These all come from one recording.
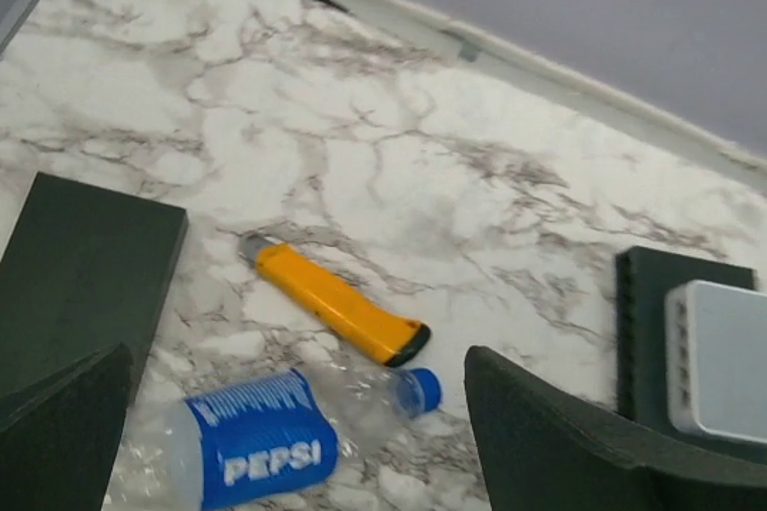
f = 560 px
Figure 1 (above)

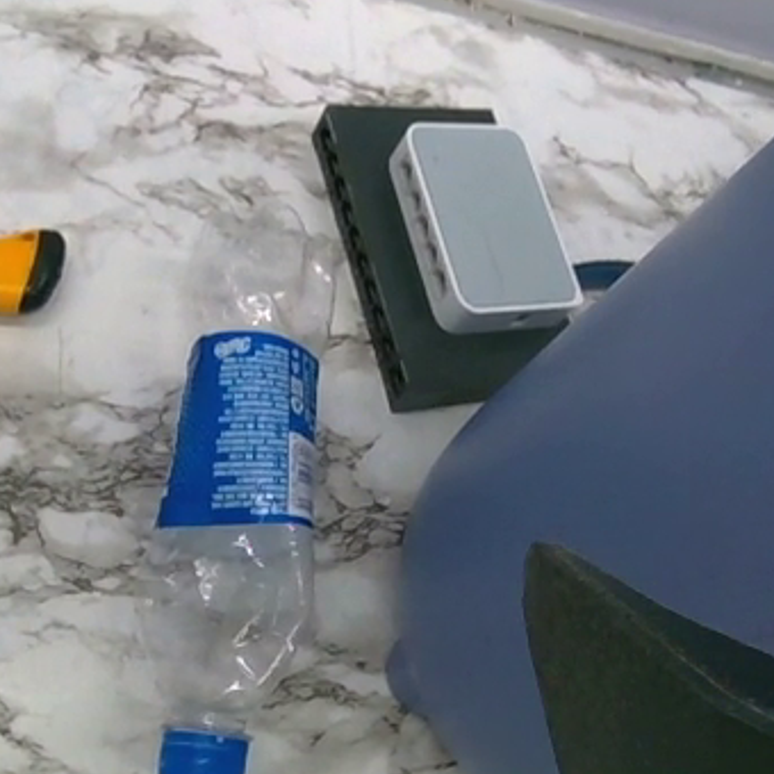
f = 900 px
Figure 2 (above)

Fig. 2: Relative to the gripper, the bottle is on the left.
